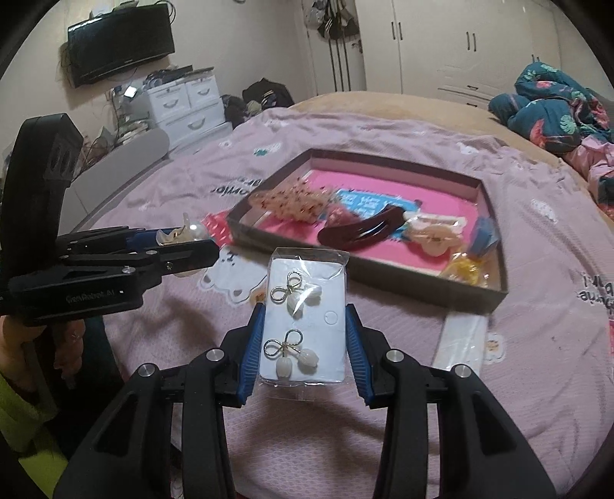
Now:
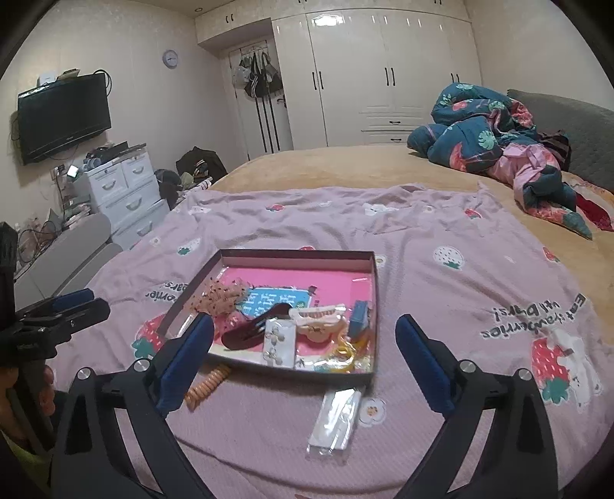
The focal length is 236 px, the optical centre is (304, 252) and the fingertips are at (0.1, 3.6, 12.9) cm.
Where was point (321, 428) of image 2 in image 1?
[444, 356]
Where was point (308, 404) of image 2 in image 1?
[425, 327]
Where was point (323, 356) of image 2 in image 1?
[440, 271]
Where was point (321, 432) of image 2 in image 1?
[445, 360]
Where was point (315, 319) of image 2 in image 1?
[436, 226]
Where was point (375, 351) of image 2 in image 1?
[500, 272]
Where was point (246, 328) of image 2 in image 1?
[349, 227]
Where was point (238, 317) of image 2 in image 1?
[342, 209]
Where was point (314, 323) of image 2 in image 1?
[435, 229]
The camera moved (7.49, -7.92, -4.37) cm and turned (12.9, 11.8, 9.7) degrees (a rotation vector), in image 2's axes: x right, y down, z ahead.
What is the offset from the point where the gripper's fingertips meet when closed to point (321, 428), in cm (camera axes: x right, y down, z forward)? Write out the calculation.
In image 1: (444, 356)
Lens distortion: too large to triangulate
Estimated depth ~ 18.8 cm
Right of the camera ~ 1.7 cm
Down from the camera ~ 17.6 cm
Offset = (right, down, depth) - fingertips = (1.7, 17.6, 18.8) - (0.1, 3.6, 12.9) = (1.6, 14.0, 5.9) cm
Between the fingers? no
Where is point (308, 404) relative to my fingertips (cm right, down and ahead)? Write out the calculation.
In image 1: (425, 327)
Lens distortion: too large to triangulate
Estimated depth ~ 21.8 cm
Right of the camera ~ 0.4 cm
Down from the camera ~ 16.6 cm
Offset = (right, down, depth) - fingertips = (0.4, 16.6, 21.8) - (0.1, 3.6, 12.9) = (0.3, 13.0, 8.9) cm
Between the fingers? no
